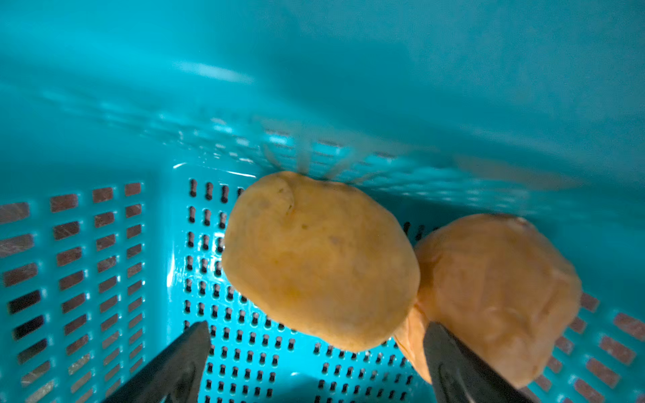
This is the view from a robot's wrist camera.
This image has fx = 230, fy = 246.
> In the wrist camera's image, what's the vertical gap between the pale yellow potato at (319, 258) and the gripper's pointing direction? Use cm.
up: 3.5 cm
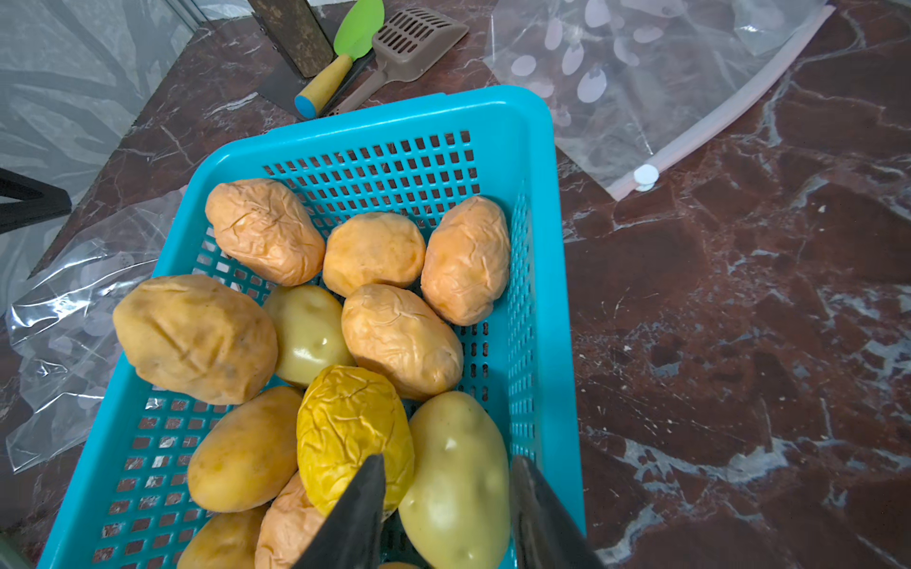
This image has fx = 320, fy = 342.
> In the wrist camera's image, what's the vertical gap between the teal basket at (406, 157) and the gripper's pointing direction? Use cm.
up: 6.3 cm
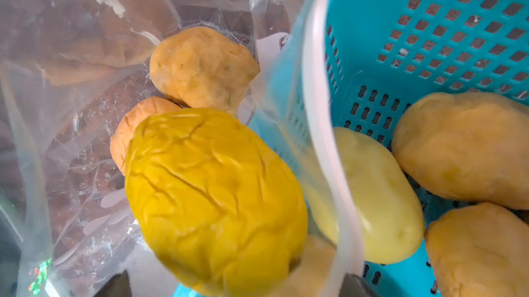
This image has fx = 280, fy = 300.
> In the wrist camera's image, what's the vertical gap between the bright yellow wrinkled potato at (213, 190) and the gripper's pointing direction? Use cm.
up: 2.9 cm
